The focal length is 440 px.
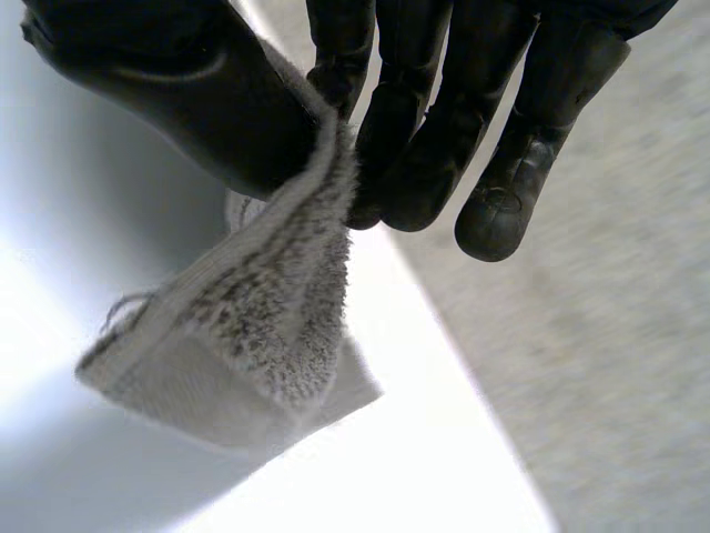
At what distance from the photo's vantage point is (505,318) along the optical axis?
2.006 feet

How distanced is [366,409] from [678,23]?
0.551m

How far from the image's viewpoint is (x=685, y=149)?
495mm

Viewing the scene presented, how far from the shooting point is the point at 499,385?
0.622 meters

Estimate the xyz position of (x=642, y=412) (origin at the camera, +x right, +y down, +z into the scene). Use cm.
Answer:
(36.1, 18.5, 53.5)

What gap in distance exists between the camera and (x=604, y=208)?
539mm

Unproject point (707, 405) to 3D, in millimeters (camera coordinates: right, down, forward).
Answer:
(413, 166, 502)

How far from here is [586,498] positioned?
57.5 cm

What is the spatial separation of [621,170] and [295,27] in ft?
1.851

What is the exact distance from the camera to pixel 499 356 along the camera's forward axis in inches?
24.36

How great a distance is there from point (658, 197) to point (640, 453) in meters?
0.316

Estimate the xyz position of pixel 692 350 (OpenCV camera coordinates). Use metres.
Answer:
(0.399, 0.102, 0.505)

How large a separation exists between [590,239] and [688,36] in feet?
0.803

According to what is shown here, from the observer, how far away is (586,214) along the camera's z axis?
0.551 metres

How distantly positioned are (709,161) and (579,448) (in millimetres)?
383

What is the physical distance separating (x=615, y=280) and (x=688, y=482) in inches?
9.93

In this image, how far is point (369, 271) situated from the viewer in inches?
23.17

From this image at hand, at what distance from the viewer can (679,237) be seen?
1.651 ft
